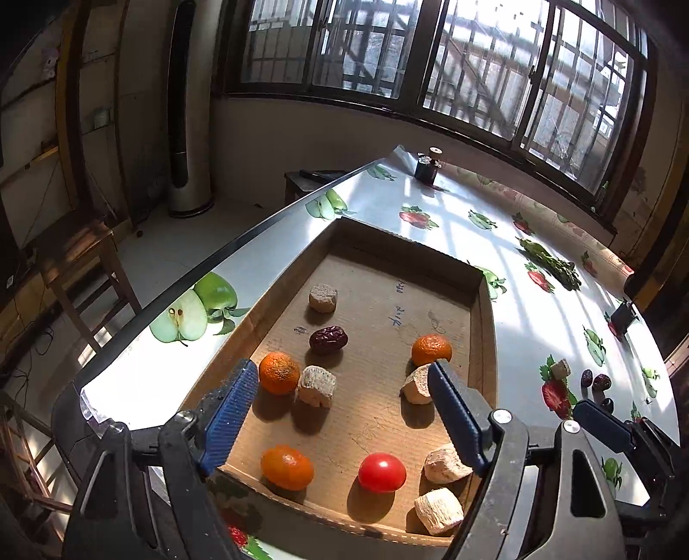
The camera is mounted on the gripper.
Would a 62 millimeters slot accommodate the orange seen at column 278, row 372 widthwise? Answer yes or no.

Yes

